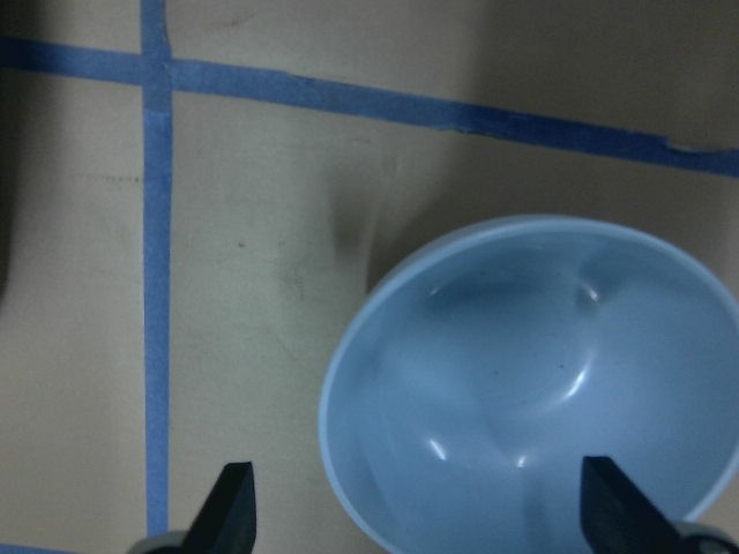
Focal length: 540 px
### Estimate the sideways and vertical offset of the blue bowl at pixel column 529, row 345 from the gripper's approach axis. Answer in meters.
0.048 meters to the right, 0.026 meters up

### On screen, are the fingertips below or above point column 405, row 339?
below

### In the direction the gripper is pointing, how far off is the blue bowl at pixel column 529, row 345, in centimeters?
5.2 centimeters

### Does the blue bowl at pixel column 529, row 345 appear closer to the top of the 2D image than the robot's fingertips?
yes

